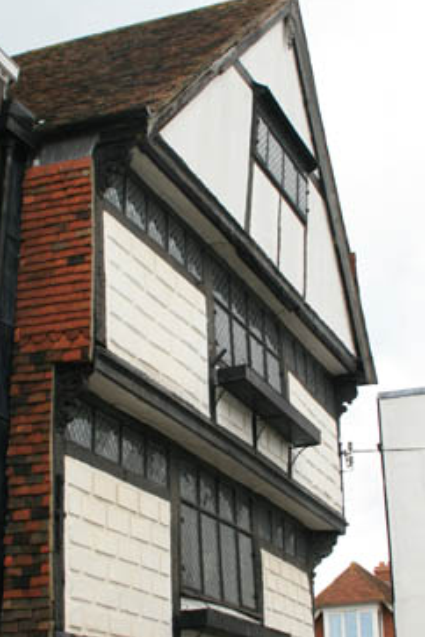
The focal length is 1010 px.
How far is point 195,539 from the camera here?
1119 centimetres

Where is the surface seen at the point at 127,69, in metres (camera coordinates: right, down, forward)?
(-1.03, -3.01, 12.40)

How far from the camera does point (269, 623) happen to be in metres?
12.9

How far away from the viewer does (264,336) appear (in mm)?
13879

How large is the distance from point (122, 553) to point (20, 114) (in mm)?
4411

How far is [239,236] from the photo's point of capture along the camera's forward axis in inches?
489

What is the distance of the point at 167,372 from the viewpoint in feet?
34.6

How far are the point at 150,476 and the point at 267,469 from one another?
2.57 metres

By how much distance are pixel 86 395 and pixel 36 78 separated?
5115mm

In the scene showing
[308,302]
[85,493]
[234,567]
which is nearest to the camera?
[85,493]

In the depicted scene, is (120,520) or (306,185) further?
(306,185)

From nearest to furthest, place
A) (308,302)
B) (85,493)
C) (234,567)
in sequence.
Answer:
1. (85,493)
2. (234,567)
3. (308,302)

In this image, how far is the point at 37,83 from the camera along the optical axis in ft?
41.0

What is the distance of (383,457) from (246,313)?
1025cm

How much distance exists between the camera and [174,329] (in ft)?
35.8

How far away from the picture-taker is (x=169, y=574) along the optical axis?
10.3 m

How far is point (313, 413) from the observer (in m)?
15.3

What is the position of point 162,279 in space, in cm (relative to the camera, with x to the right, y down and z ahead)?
(-54, -41, 1088)

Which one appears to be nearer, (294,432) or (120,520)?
(120,520)

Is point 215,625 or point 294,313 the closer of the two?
point 215,625

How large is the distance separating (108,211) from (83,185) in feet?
1.43

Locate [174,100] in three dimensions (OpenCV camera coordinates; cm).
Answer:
(-41, -234, 1104)

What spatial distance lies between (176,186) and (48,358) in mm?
2959
